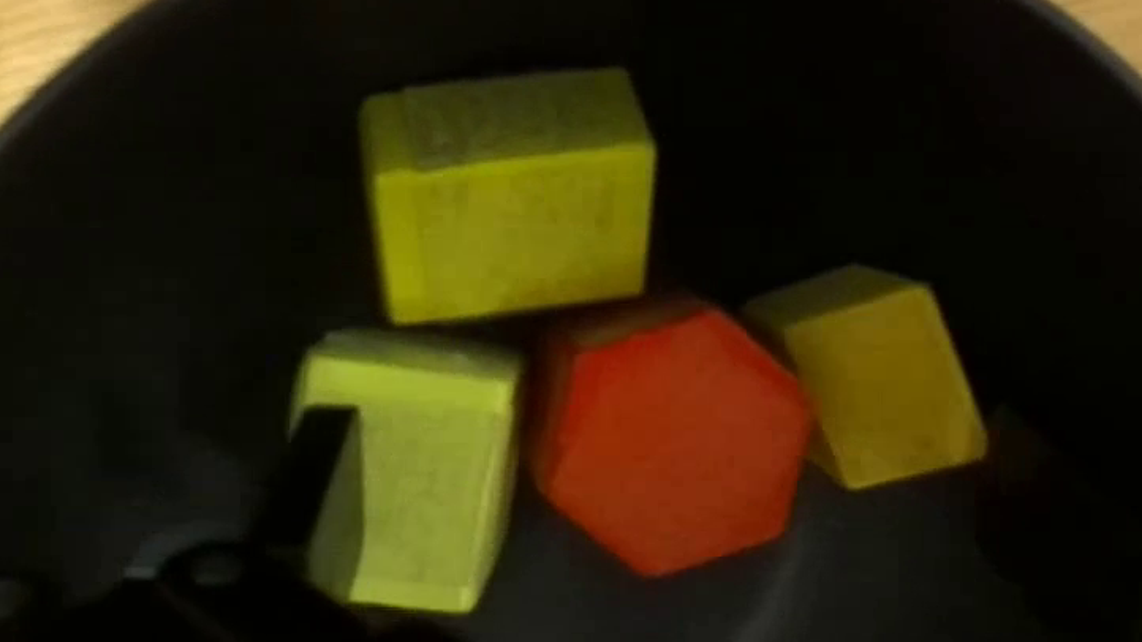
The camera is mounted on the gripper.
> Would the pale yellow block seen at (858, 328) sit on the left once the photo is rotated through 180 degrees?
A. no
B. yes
B
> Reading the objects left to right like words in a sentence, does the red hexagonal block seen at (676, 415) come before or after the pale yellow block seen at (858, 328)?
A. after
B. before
B
